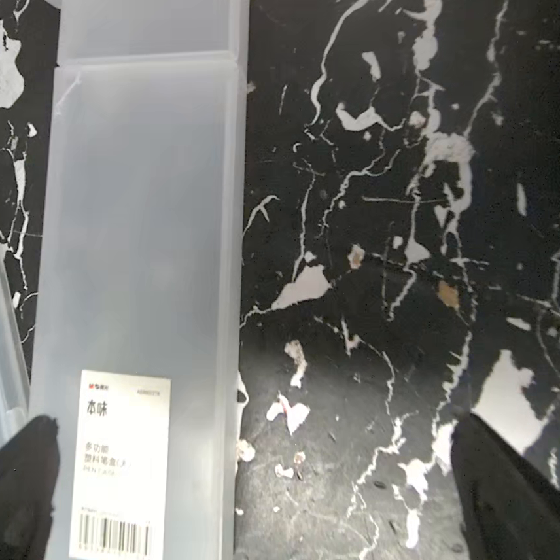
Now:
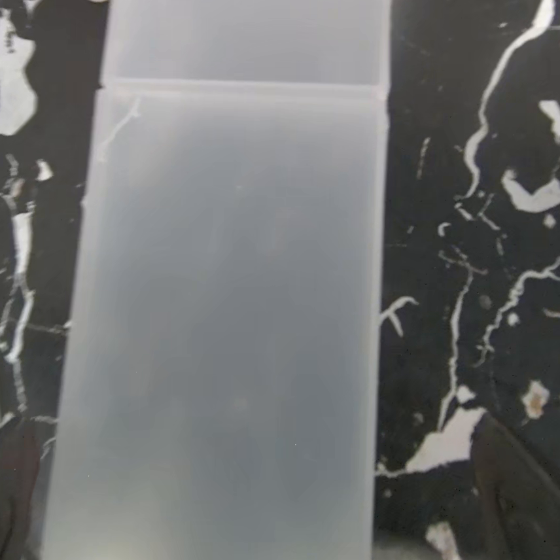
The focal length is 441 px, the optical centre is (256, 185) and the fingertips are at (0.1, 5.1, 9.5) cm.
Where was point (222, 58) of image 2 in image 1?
[132, 40]
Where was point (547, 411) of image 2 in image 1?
[363, 264]
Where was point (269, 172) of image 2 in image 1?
[163, 113]
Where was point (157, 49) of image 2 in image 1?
[91, 38]
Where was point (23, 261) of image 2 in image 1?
[21, 192]
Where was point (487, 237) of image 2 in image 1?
[325, 150]
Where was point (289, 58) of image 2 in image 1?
[174, 37]
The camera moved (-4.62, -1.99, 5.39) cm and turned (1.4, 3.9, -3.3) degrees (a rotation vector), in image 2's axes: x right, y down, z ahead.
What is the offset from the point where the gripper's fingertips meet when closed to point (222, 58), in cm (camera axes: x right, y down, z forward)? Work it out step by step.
Same point in image 1: (132, 40)
Lens distortion: small
Corrected for the turn = (132, 40) rotated by (-1.4, -3.9, 3.3) degrees = (109, 41)
Parallax in x = 109 - 222 = -113 px
Pixels from centre = 109 - 256 = -147 px
Depth = (focal length · move right - pixels from centre · move ahead) / parallax = (441 · (-4.62) - (-147) · 5.39) / (-113) = (-2037.42 - (-792.33)) / (-113) = -1245.09 / (-113) = 11.0 cm
Right of the camera ≈ -0.9 cm
Down from the camera ≈ -3.0 cm
Offset = (right, down, depth) - fingertips = (-0.9, -3.0, 11.0) - (0.1, 5.1, 9.5) = (-1.0, -8.1, 1.5) cm
Between the fingers? no
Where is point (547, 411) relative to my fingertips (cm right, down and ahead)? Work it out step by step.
Same point in image 1: (363, 264)
Lens distortion: small
Corrected for the turn = (363, 264) rotated by (-1.4, -3.9, 3.3) degrees = (327, 279)
Parallax in x = 327 - 547 = -220 px
Pixels from centre = 327 - 256 = 71 px
Depth = (focal length · move right - pixels from centre · move ahead) / parallax = (441 · (-4.62) - 71 · 5.39) / (-220) = (-2037.42 - 382.69) / (-220) = -2420.11 / (-220) = 11.0 cm
Right of the camera ≈ 7.3 cm
Down from the camera ≈ 5.3 cm
Offset = (right, down, depth) - fingertips = (7.3, 5.3, 11.0) - (0.1, 5.1, 9.5) = (7.2, 0.2, 1.5) cm
Between the fingers? no
